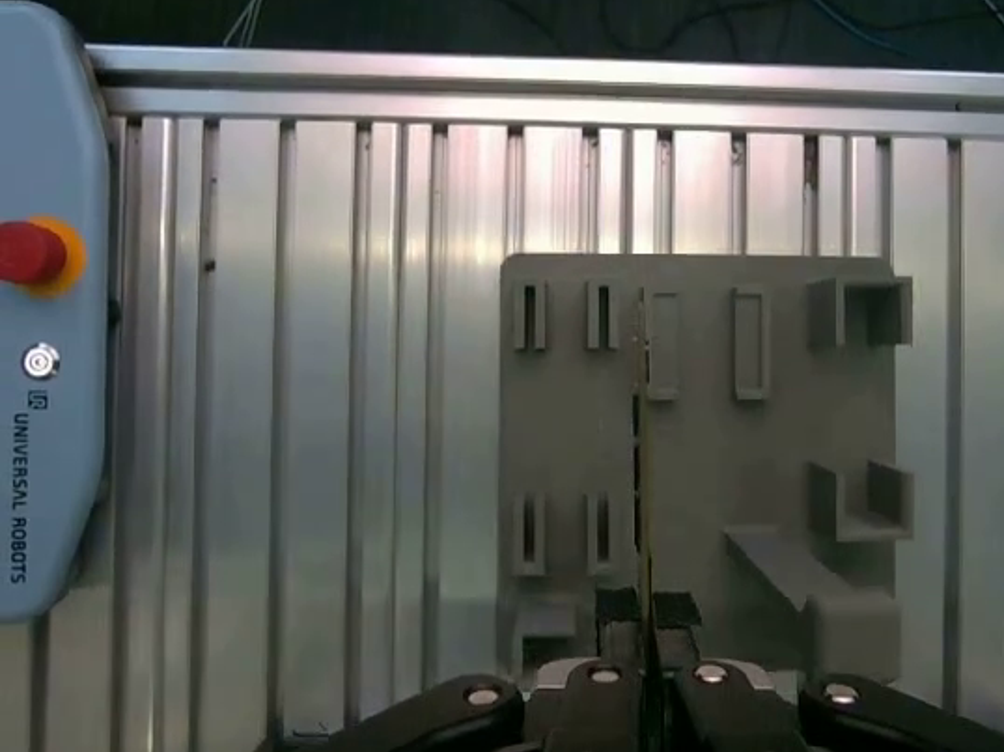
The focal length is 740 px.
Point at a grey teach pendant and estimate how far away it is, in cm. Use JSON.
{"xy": [38, 310], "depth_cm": 34.5}
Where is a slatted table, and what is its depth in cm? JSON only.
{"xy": [336, 443], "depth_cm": 38.3}
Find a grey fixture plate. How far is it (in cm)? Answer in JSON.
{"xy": [560, 422], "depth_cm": 38.1}
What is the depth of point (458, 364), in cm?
38.7
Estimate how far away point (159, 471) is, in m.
0.379
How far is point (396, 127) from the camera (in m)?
0.389
